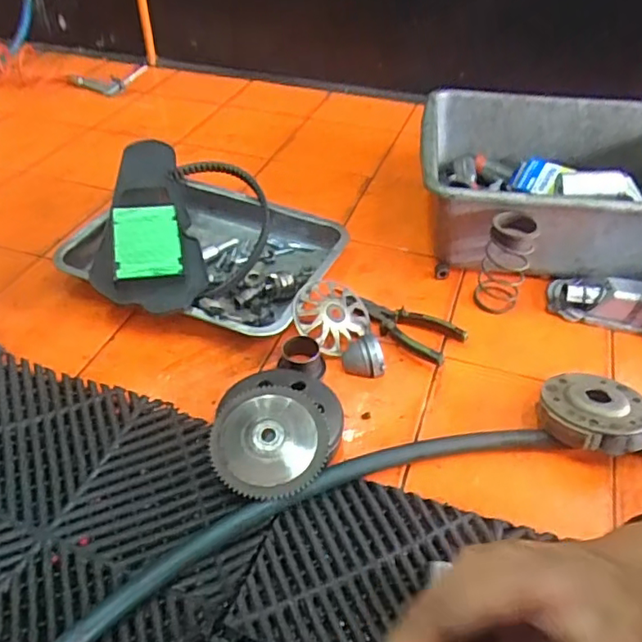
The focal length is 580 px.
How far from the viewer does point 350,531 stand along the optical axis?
0.552 m

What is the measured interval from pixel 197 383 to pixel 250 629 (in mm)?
280

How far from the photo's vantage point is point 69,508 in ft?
1.837

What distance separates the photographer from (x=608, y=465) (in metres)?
0.593

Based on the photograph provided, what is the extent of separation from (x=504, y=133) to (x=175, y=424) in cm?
69.5

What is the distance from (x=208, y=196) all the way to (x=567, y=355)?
0.566 m

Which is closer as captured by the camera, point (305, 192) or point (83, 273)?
point (83, 273)

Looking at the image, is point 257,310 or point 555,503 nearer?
point 555,503

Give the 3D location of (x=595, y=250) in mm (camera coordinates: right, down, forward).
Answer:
(362, -93, 761)

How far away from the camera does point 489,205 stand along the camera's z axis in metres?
0.712

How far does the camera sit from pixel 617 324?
729mm

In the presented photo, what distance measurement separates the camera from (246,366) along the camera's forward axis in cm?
69.9

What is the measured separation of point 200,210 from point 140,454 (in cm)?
42.1

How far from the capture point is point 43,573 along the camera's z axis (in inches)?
20.26

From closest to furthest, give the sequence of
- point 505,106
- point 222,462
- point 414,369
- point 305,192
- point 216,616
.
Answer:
point 216,616 < point 222,462 < point 414,369 < point 505,106 < point 305,192

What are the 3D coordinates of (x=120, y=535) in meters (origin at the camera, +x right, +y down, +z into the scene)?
(-0.188, 0.202, 0.543)

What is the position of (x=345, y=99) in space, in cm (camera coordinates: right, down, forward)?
(5.4, -47.7, 124.3)

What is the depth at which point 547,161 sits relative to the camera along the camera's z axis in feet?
3.048

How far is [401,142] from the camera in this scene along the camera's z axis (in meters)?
1.094

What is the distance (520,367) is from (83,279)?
0.580 metres

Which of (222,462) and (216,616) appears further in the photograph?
(222,462)

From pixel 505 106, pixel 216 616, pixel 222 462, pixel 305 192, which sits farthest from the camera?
pixel 305 192

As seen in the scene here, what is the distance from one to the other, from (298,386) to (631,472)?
0.353 meters
